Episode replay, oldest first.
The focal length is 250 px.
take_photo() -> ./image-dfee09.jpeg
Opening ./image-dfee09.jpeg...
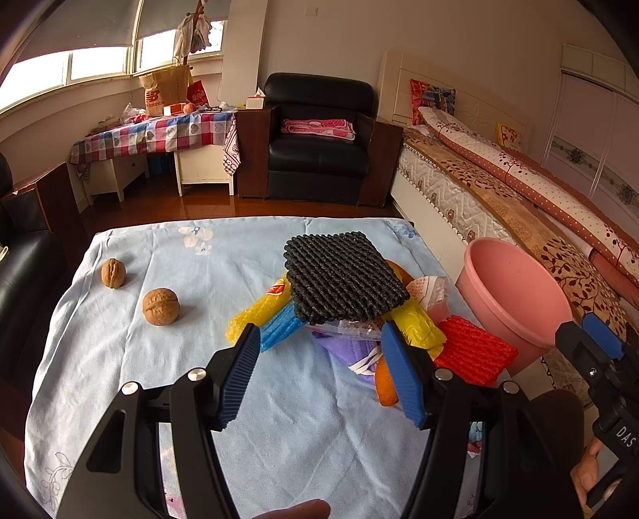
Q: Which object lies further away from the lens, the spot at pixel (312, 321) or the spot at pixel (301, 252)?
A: the spot at pixel (301, 252)
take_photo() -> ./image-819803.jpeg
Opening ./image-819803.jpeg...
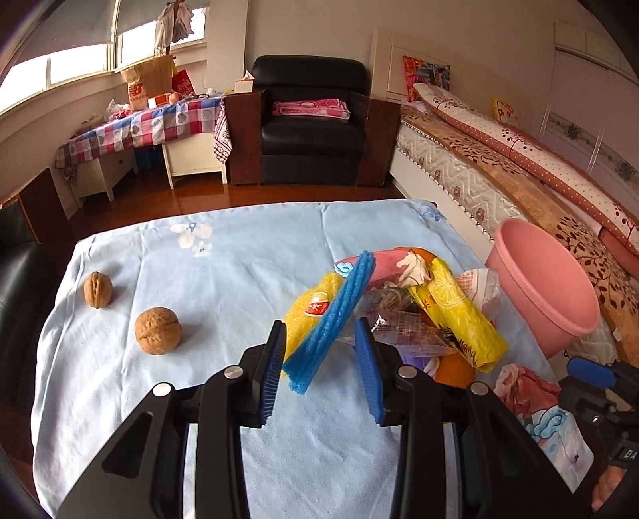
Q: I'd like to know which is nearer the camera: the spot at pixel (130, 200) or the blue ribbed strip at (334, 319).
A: the blue ribbed strip at (334, 319)
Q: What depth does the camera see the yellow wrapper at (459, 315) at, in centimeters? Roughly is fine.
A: 14 cm
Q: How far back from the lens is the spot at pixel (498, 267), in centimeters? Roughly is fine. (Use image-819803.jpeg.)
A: 25 cm
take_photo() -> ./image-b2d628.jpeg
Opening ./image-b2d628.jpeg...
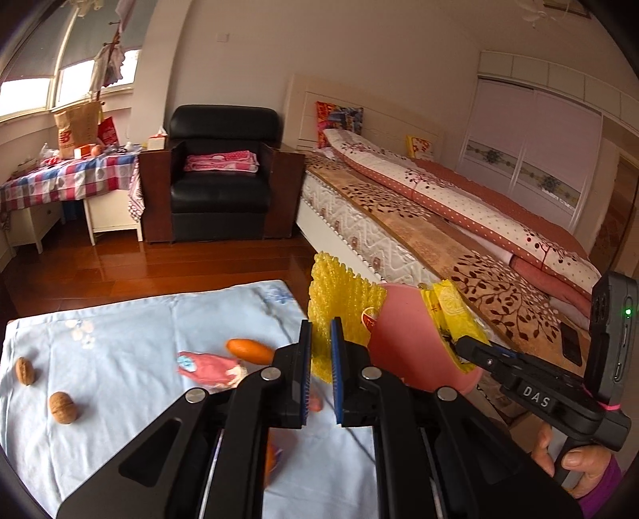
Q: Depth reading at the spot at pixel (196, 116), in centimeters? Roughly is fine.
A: 132 cm
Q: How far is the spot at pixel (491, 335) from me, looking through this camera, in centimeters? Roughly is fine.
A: 47 cm
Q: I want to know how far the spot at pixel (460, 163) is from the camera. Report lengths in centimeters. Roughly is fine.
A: 268 cm
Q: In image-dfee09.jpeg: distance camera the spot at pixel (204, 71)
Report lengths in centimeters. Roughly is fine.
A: 134 cm
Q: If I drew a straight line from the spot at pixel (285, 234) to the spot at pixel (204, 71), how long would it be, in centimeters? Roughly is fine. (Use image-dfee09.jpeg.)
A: 200 cm
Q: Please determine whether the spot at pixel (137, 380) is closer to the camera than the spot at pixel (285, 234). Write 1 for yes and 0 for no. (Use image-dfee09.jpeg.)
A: 1
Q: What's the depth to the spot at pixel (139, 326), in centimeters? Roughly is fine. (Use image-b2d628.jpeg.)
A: 25 cm
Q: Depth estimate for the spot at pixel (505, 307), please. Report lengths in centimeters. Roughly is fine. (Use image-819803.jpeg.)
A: 21 cm
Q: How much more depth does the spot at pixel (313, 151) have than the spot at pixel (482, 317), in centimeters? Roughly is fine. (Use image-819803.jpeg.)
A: 106 cm
